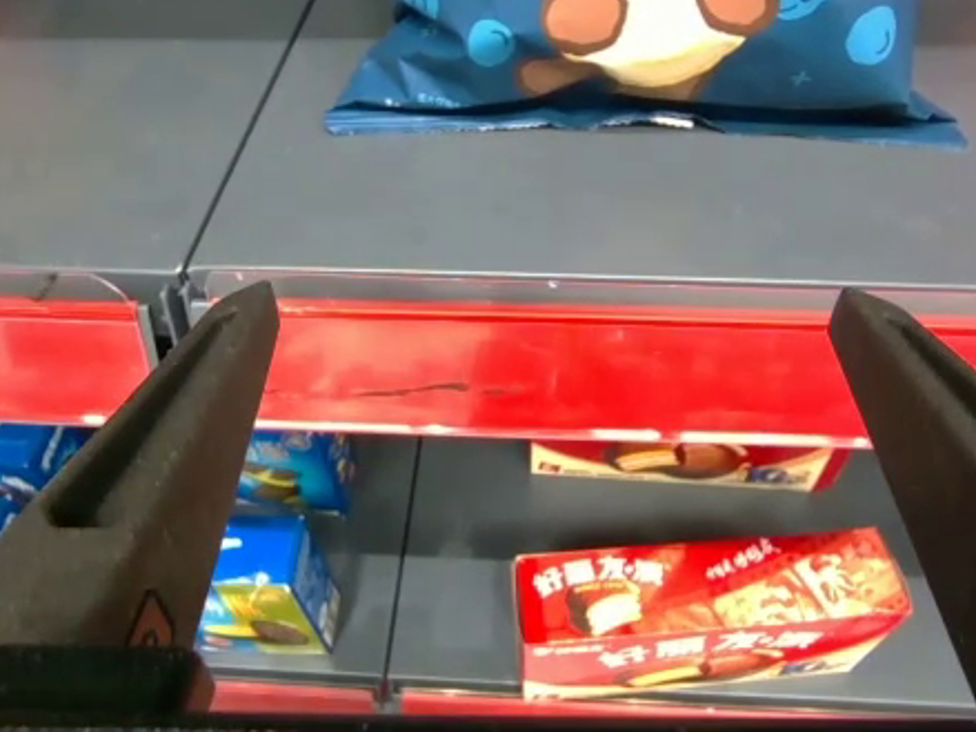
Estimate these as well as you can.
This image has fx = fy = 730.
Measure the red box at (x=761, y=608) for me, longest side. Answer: 0.247 metres
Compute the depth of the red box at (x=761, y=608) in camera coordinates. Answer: 0.453 metres
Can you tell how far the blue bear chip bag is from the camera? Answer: 0.221 metres
